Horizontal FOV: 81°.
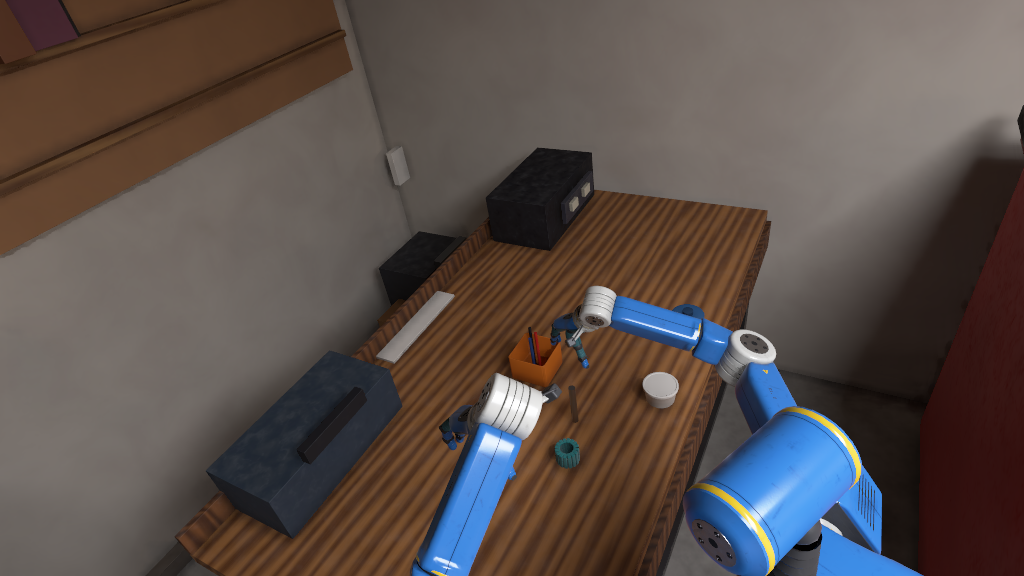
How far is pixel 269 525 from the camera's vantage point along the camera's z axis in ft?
5.351

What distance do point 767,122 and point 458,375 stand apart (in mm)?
1579

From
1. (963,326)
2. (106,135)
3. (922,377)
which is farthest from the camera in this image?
(922,377)

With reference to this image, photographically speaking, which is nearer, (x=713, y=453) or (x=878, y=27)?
(x=878, y=27)

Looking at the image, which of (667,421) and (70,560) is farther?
(70,560)

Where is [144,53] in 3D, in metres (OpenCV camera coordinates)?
(-1.296, -0.827, 2.110)

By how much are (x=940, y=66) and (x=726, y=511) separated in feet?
6.831

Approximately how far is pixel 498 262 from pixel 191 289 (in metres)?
1.325

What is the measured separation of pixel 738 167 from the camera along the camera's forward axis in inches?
100.49

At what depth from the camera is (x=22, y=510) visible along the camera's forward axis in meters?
2.151

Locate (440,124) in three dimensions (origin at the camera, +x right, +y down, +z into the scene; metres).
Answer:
(-0.381, -0.871, 3.187)

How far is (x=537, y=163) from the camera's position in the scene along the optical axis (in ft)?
8.914

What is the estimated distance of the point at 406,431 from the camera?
1847 mm

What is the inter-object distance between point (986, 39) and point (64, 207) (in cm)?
305.0

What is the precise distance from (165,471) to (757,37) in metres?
3.014

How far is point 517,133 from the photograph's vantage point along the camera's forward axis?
298.7cm

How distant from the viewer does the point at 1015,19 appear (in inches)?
73.07

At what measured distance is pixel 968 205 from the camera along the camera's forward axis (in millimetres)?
2222

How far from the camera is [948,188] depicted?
7.284ft

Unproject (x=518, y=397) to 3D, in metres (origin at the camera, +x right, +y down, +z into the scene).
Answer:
(0.008, 0.138, 0.751)

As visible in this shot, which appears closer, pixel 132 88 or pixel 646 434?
pixel 646 434

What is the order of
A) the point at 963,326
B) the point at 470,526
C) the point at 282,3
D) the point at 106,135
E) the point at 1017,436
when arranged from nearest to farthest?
the point at 470,526 < the point at 1017,436 < the point at 106,135 < the point at 963,326 < the point at 282,3

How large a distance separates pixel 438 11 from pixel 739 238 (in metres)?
1.711
